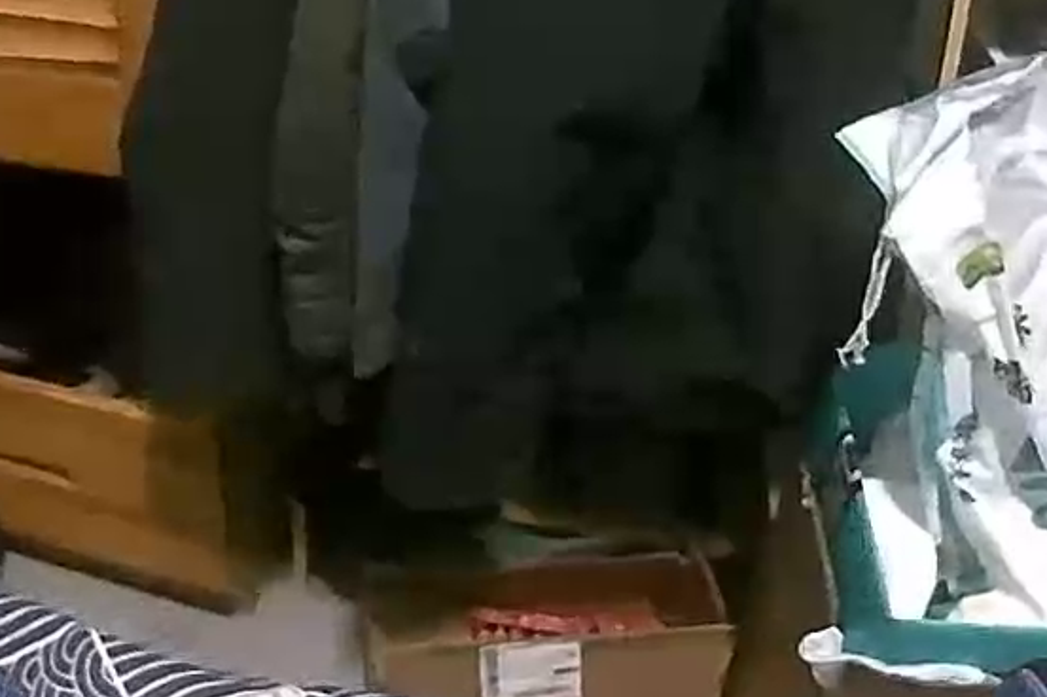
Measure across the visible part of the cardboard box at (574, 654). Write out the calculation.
Real size ≈ 27.9 cm
Edges: (366, 654), (729, 654)
Size in the image = 729 - 366 = 363 px
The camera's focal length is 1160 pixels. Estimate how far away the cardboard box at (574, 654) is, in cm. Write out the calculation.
Depth = focal length * real size / size in the image = 1160 * 27.9 / 363 = 89.2 cm
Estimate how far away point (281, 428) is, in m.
1.005
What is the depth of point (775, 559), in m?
0.824
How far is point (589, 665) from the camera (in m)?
0.847
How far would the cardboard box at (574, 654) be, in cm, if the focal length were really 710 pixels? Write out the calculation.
Depth = focal length * real size / size in the image = 710 * 27.9 / 363 = 54.6 cm
